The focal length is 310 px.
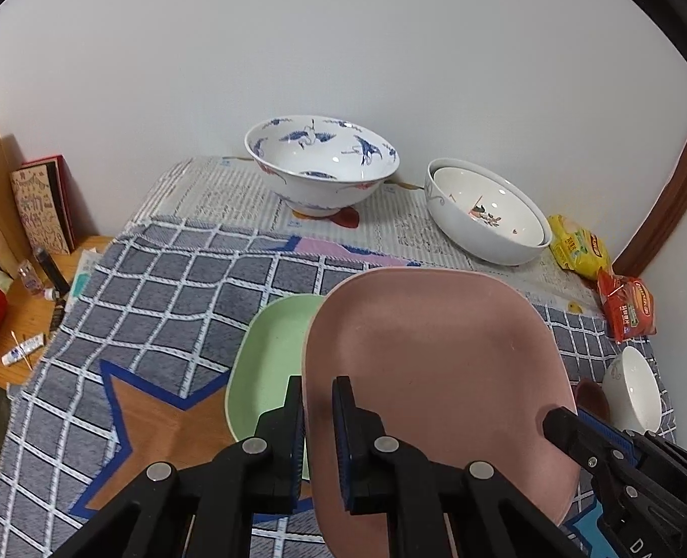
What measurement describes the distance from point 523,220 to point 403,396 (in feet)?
1.294

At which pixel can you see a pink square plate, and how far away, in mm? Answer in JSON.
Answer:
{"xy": [438, 359], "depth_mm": 156}

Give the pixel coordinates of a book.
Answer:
(45,209)

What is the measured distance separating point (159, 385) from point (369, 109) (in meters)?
0.419

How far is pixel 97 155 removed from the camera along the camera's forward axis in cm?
39.6

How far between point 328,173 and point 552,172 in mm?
400

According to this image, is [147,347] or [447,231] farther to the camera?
[447,231]

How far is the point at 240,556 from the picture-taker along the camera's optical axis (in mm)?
38

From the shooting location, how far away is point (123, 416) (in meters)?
0.159

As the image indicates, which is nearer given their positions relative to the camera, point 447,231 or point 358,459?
point 358,459

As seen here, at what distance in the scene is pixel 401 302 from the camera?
0.530ft

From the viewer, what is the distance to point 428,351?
157 millimetres

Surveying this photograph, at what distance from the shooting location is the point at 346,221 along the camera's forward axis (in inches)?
14.80

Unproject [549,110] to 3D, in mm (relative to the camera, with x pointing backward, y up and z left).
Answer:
(-361, 276, -334)

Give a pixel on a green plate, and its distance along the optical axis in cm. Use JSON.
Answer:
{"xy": [266, 359], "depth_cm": 22.5}

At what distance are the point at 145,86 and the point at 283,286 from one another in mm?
396

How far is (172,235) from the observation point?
299 mm

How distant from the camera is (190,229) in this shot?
0.310 m

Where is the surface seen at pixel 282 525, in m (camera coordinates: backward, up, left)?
(-0.151, -0.159, 0.036)

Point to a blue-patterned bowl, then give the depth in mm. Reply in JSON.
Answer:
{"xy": [322, 163], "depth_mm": 413}

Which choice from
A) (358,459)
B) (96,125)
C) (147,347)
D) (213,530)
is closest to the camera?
(213,530)
